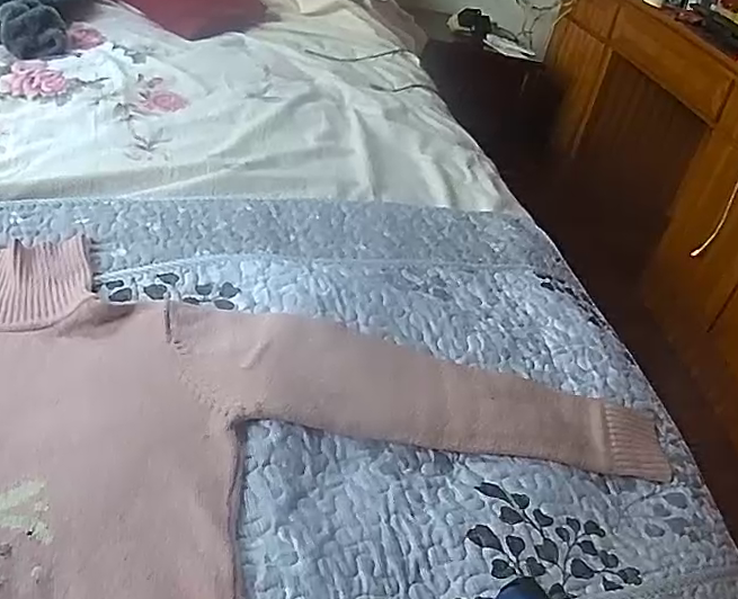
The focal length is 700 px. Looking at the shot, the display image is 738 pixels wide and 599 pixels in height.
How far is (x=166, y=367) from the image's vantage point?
65.3 cm

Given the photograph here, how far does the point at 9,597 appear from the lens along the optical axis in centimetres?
43.2

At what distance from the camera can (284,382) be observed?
66.7cm

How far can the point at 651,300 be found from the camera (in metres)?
1.966

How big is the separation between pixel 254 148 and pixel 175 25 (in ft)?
1.826

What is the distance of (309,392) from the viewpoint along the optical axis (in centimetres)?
66.4

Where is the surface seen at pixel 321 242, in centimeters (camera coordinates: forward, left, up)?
(88.4, 5.9, 7.2)

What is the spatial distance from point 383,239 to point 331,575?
0.505m

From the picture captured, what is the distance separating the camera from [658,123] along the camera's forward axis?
2205 mm

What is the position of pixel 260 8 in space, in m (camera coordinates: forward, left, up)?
(1.506, 0.220, 0.684)

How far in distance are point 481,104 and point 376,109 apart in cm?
92.4

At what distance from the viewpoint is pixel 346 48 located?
1.492 meters

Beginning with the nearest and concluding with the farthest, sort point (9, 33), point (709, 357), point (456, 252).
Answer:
point (456, 252)
point (9, 33)
point (709, 357)

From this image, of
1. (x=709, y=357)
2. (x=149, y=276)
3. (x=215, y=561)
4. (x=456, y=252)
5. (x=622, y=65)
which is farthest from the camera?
(x=622, y=65)

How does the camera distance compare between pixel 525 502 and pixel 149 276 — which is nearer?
pixel 525 502

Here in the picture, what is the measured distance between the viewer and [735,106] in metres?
1.627

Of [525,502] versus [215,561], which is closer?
[215,561]

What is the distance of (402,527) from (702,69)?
1.719m

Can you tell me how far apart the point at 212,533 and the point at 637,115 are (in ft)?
7.090

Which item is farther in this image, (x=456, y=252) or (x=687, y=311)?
(x=687, y=311)

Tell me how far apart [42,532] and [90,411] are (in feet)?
0.455

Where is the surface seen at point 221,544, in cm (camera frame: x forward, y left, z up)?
(50.8, 11.2, -19.1)

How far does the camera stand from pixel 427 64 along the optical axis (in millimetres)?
1952
